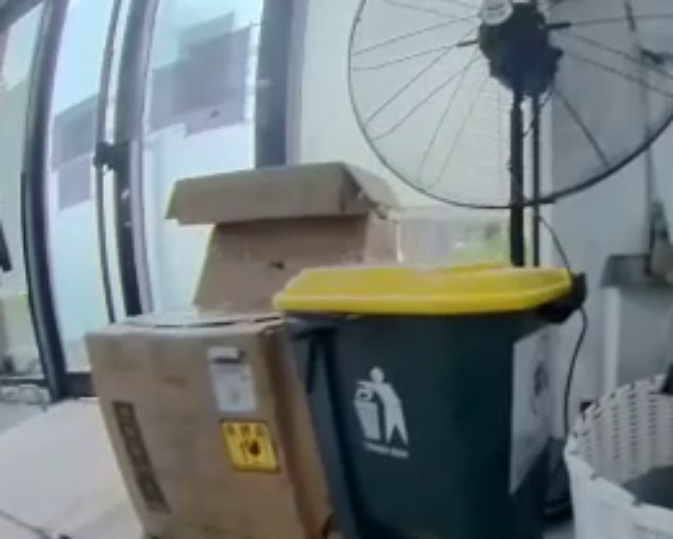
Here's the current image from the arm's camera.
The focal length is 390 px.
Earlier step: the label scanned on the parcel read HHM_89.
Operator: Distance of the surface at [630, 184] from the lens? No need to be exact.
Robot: Roughly 0.86m from the viewpoint.
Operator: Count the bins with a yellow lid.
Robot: There is one bin with a yellow lid.
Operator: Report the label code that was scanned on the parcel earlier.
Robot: HHM_89
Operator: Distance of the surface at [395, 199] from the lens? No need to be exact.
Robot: Its depth is about 1.25m.
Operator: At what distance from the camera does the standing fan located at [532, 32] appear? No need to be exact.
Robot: The standing fan located at [532, 32] sits about 0.71m away.
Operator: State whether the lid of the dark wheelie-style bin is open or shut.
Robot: Shut
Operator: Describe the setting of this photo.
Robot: It is an indoor area beside tall glass doors or windows, with a white wall behind.
